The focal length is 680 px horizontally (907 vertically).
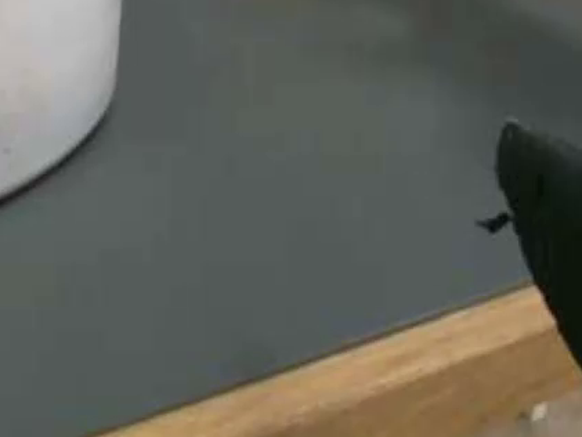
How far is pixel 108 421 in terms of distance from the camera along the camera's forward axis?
157mm

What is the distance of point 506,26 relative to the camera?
0.350 meters

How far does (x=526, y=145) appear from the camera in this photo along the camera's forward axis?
124 millimetres

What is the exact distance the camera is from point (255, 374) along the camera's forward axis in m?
0.172

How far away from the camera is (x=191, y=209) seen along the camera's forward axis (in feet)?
0.728

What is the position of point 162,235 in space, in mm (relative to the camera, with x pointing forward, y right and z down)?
(211, -41, 4)

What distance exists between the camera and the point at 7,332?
17.5 centimetres

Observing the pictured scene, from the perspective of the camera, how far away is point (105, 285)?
0.191 m

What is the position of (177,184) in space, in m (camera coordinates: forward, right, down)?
(0.233, -0.040, -0.009)

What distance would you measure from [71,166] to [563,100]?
0.197m

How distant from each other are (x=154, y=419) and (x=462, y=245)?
0.342 ft

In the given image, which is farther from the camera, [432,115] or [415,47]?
[415,47]

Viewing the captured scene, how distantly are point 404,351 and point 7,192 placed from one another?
13.5 cm

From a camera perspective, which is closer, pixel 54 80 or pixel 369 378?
pixel 369 378

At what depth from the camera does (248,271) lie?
0.657 feet

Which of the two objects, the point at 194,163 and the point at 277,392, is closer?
the point at 277,392

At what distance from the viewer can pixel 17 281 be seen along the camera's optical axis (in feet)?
0.626

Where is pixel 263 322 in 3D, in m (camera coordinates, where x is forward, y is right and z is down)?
(0.185, -0.008, 0.021)

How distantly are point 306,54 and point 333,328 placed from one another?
0.520 ft

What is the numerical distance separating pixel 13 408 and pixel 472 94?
0.680 ft

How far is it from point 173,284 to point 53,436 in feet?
0.172

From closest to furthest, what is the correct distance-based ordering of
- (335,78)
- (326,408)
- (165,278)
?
(326,408) → (165,278) → (335,78)

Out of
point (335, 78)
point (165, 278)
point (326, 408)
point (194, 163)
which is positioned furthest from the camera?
point (335, 78)
